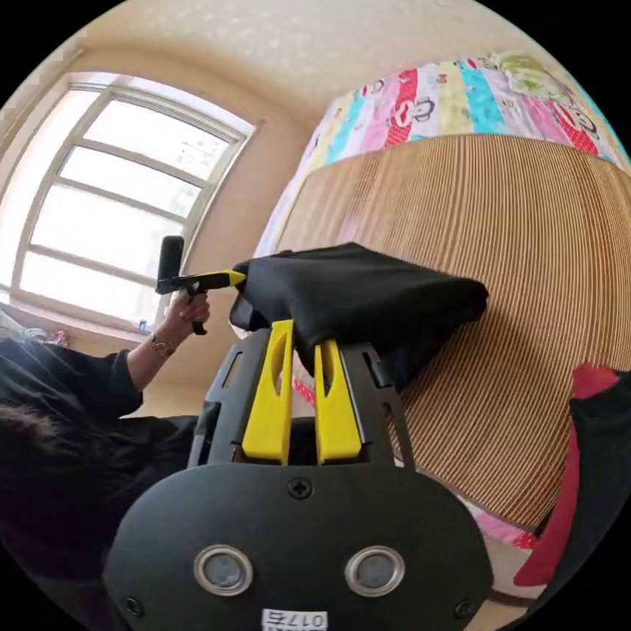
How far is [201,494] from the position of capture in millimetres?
36

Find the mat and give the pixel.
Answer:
(522, 262)

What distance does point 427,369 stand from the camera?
31.0 cm

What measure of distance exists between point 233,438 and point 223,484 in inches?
0.75

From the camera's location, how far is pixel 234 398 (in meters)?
0.071

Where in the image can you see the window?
[115,203]

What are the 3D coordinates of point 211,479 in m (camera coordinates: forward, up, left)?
(0.040, -0.043, 0.027)

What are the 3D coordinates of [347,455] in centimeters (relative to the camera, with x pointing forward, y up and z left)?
(5.7, -4.4, -1.1)

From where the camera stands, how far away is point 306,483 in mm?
43

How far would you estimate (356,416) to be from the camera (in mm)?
69

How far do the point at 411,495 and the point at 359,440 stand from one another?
25 mm

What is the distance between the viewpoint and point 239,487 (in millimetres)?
39

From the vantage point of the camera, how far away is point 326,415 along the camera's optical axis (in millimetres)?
69

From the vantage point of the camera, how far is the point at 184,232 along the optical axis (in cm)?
118.8
